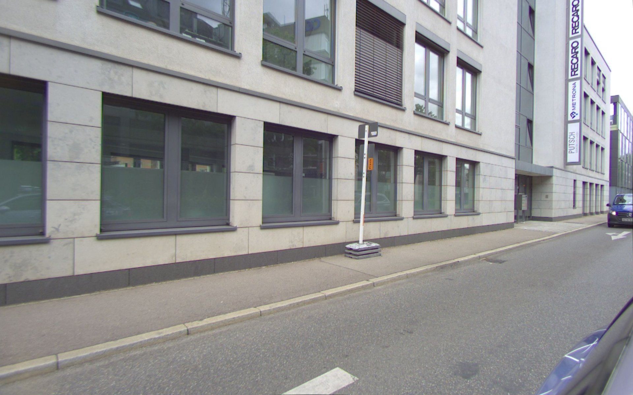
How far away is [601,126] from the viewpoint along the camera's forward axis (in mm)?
30694

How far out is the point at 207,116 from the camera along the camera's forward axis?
588cm

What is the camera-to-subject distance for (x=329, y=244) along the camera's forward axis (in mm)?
7613

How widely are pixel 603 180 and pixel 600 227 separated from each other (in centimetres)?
1888

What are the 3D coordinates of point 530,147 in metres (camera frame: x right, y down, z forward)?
(14.14, -2.88, 21.19)

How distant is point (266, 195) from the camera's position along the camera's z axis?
695 centimetres

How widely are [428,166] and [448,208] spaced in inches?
68.0

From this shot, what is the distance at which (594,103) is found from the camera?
28969mm

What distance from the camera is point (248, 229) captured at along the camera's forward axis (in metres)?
6.25

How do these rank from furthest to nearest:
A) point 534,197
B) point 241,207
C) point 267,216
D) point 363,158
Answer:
point 534,197 → point 363,158 → point 267,216 → point 241,207

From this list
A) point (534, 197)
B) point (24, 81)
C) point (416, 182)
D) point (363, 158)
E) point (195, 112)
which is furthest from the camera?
point (534, 197)

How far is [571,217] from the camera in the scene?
74.0 feet

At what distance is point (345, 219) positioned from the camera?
7.96 m

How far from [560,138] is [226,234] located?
23281 mm

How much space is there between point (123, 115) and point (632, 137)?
6113 cm

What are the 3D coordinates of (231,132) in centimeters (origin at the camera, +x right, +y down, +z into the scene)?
(-153, -112, 618)

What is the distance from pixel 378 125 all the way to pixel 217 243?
4.33 meters

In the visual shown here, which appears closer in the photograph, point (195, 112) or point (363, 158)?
point (195, 112)

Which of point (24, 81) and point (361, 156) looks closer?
point (24, 81)

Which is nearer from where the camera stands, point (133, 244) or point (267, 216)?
point (133, 244)

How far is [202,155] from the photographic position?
11329mm

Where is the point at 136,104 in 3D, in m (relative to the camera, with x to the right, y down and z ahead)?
(-2.79, -1.36, 5.18)

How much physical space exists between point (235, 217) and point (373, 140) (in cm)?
453
